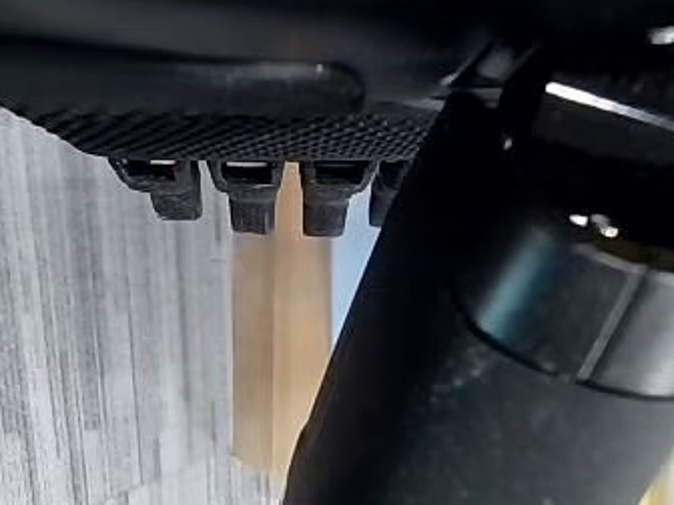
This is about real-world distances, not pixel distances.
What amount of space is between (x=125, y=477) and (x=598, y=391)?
80.4cm

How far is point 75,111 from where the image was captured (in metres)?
0.078

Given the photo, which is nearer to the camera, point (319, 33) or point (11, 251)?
point (319, 33)

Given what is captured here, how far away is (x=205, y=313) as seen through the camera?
84.4 cm

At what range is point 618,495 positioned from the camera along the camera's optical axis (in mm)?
69

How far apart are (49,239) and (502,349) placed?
2.205 feet

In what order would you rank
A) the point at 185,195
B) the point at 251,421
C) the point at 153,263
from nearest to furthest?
1. the point at 185,195
2. the point at 153,263
3. the point at 251,421

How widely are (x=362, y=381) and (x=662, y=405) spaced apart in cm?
3.1

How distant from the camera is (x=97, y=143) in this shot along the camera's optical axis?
10.0 cm

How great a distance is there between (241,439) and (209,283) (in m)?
0.256

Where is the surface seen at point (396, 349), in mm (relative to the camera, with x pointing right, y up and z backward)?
(7, -11, -69)

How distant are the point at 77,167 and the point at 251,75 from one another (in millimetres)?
673

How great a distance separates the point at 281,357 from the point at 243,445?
0.173 m

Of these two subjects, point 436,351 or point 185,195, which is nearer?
point 436,351

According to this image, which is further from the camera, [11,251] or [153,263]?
[153,263]

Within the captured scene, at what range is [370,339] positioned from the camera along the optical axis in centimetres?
7.2

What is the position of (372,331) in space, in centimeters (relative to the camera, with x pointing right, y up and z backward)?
(0.4, -0.9, -7.2)

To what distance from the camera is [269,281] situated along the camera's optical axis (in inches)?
33.44

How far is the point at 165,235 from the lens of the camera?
0.775 metres

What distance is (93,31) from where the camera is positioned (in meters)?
0.057

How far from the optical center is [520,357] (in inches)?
2.41

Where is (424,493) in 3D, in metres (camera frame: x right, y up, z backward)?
(0.010, -0.028, -0.070)

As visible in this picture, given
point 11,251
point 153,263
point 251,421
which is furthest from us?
point 251,421
